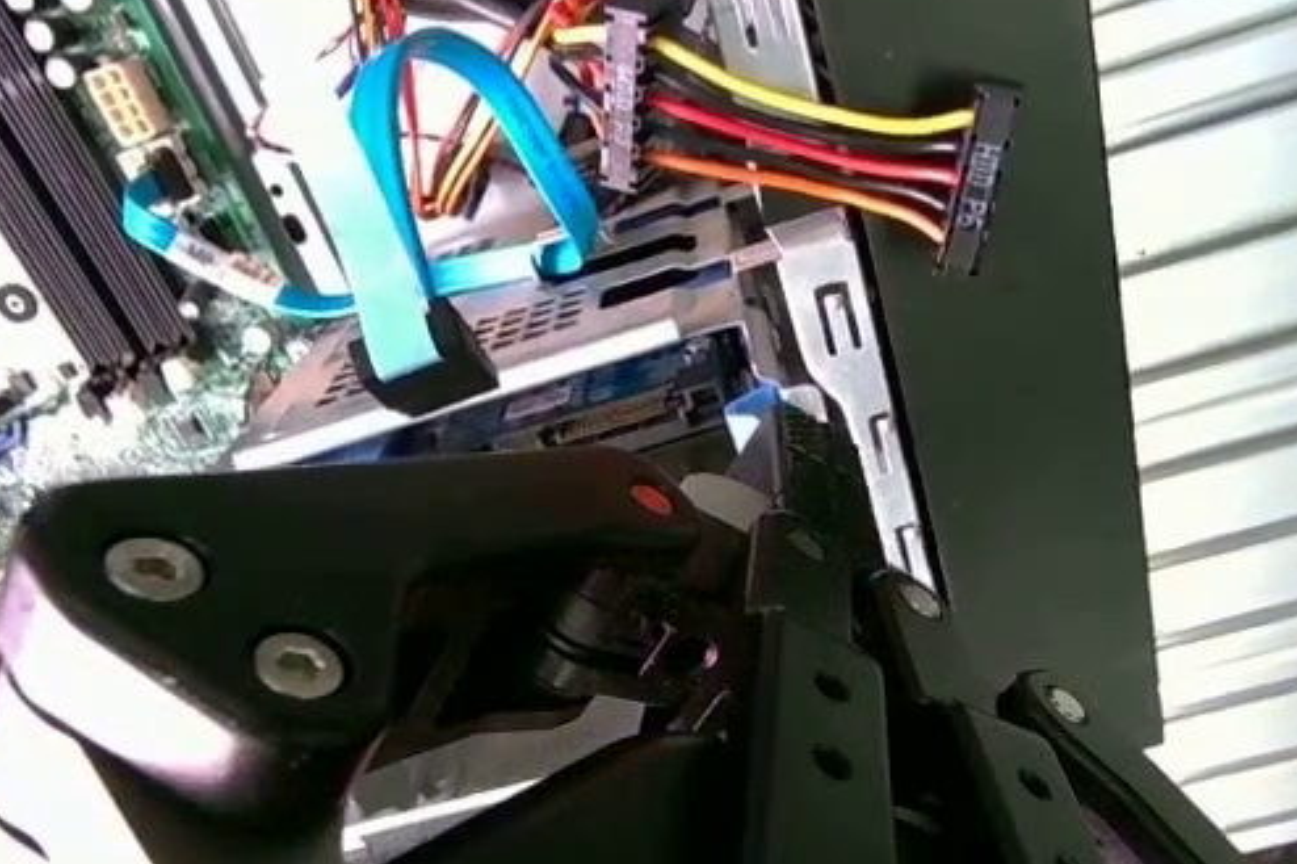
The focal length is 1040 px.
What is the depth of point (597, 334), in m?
0.188
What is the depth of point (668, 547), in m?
0.113
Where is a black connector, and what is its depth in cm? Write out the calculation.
Position in the image: (988, 143)
Edge pixels: (957, 272), (1000, 86)
Span in the image = √((1000 − 957)² + (272 − 86)²) = 191 px
Physical span ≈ 2.3 cm
Distance from the camera = focal length × physical span ÷ span in the image = 1040 × 2.3 ÷ 191 = 12.5 cm
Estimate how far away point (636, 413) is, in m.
0.186
